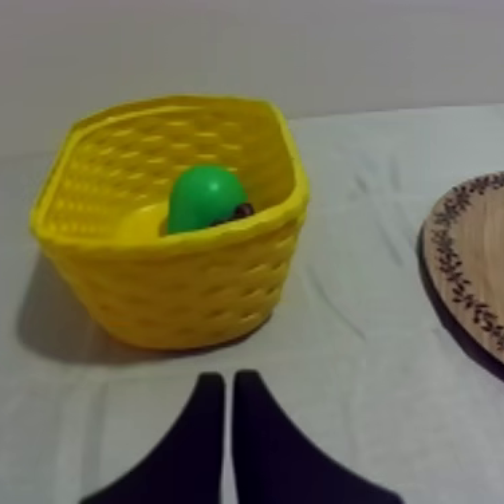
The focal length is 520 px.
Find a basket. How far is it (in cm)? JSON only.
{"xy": [173, 256], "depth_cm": 30.7}
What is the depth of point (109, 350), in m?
0.388
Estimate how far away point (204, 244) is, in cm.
30.5
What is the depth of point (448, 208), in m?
0.460
